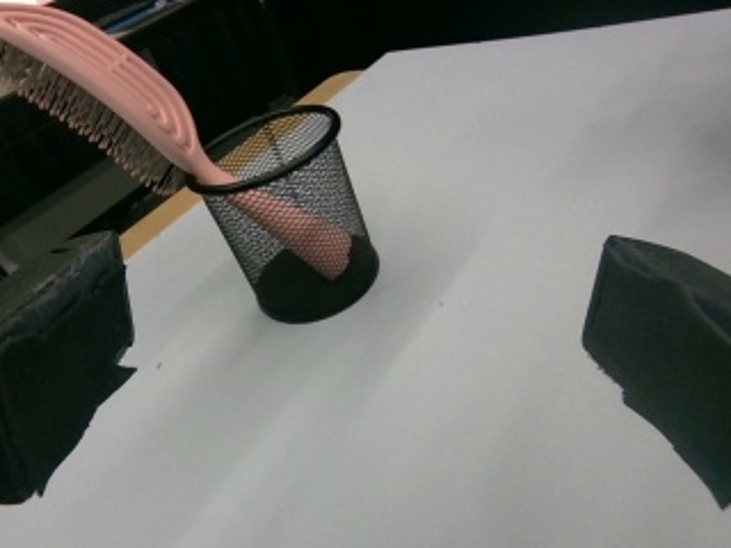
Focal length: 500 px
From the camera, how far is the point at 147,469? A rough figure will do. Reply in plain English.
The point at 147,469 is at a depth of 24 cm.
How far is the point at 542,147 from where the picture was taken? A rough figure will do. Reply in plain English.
Measured from the camera, the point at 542,147 is 37 cm away.
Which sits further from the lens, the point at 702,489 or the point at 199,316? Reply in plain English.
Between the point at 199,316 and the point at 702,489, the more distant from the lens is the point at 199,316.
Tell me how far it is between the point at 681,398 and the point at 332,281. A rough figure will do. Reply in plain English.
The direct distance between the point at 681,398 and the point at 332,281 works out to 22 cm.
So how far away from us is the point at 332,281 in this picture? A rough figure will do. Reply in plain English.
From where the picture was taken, the point at 332,281 is about 29 cm away.
